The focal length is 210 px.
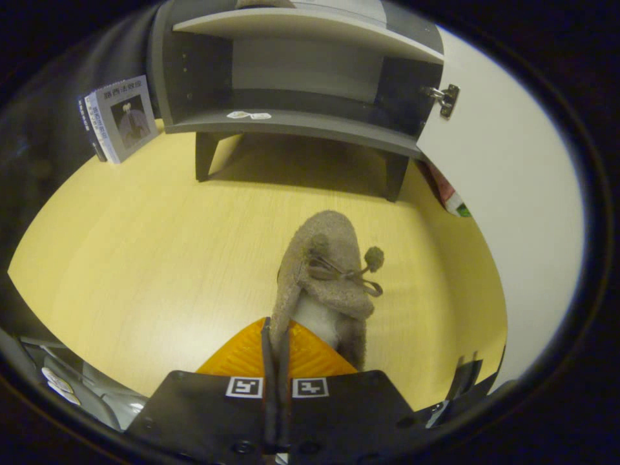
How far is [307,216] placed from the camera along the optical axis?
0.29 meters

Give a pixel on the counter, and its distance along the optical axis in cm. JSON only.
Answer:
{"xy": [152, 258], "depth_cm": 21.0}

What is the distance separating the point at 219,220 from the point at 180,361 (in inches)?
8.23

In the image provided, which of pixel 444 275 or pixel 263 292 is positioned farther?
pixel 444 275

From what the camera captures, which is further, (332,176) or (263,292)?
(332,176)

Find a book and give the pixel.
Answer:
(123, 119)

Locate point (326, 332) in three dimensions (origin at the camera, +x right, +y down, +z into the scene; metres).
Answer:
(0.015, 0.084, 0.141)

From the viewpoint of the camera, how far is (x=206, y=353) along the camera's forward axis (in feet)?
0.53

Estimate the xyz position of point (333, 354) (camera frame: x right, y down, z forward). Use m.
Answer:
(0.015, 0.073, 0.095)

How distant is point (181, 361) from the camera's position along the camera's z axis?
148 mm

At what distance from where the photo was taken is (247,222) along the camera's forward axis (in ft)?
0.88

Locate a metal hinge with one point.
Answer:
(446,98)

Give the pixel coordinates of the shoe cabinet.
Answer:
(301, 77)

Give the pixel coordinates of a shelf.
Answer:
(307, 29)

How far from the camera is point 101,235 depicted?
20.6cm

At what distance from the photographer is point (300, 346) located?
10.2 centimetres

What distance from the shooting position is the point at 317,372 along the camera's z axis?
0.08 meters

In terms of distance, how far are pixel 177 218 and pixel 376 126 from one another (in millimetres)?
321

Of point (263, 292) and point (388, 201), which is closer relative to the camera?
point (263, 292)

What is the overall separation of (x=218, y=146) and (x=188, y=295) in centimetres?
33.7

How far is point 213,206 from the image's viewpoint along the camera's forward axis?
10.90 inches

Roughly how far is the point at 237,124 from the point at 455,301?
405 millimetres
